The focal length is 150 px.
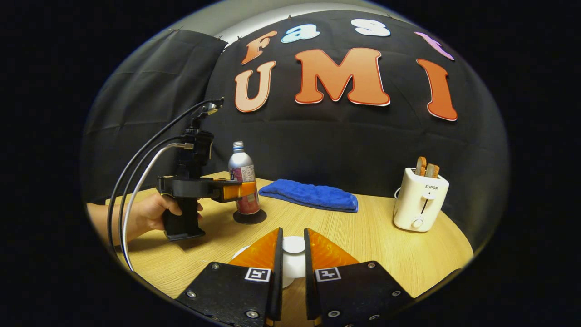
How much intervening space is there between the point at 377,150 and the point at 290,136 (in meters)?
0.37

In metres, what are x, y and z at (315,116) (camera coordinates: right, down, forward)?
(0.094, -0.228, 0.549)

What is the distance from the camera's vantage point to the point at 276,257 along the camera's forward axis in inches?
3.62

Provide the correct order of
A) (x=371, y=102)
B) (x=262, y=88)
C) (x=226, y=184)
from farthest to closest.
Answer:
(x=262, y=88) → (x=371, y=102) → (x=226, y=184)

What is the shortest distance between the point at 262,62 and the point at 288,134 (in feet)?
1.74

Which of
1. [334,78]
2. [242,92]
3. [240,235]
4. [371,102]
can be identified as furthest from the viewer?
[242,92]

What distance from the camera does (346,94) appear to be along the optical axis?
0.46 m

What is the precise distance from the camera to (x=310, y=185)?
0.59 meters

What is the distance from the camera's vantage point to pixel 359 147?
1.622 feet

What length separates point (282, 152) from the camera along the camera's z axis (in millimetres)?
661

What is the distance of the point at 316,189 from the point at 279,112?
0.42 metres

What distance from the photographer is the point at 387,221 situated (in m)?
0.33

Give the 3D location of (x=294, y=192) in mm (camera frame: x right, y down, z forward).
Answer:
(9, 104, 509)

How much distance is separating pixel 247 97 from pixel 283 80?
24.6 cm

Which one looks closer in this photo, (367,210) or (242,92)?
(367,210)

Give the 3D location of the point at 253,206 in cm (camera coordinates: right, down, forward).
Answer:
(-9.4, 10.9, 33.6)

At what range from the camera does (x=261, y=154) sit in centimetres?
71.6

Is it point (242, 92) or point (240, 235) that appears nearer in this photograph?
point (240, 235)

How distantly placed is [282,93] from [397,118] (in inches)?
19.72

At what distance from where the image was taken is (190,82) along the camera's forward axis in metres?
0.69

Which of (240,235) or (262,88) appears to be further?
(262,88)

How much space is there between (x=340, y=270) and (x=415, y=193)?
317 mm

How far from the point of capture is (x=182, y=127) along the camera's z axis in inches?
28.85
